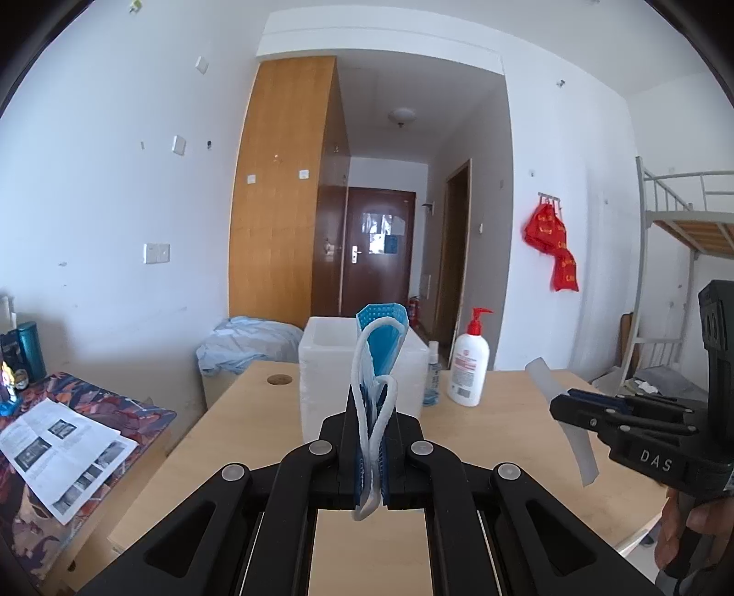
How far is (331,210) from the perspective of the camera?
2.439m

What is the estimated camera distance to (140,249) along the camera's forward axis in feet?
2.762

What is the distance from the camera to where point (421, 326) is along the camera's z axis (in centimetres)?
400.0

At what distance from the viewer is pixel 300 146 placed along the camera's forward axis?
1551 millimetres

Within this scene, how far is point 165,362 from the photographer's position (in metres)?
1.077

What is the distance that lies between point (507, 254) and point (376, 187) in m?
2.884

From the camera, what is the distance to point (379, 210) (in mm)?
4039

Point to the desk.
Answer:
(504, 412)

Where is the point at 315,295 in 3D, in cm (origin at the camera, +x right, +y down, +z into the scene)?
(-37.6, -16.5, 197.9)

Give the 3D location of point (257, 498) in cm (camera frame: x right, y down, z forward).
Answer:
(-3.1, 5.0, 6.3)

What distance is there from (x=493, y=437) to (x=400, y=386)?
21.3 cm

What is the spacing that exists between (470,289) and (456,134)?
1830 mm

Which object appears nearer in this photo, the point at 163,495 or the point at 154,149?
the point at 163,495

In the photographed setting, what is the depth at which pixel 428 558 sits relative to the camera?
206 millimetres

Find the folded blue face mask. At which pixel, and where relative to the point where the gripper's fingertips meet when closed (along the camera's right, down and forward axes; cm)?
(380, 348), offset (0.5, -2.4, -2.6)

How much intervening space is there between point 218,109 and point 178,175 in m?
0.542

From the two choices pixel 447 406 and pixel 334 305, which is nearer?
pixel 447 406

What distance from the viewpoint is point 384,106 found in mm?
2195

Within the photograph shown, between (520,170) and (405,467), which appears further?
(520,170)
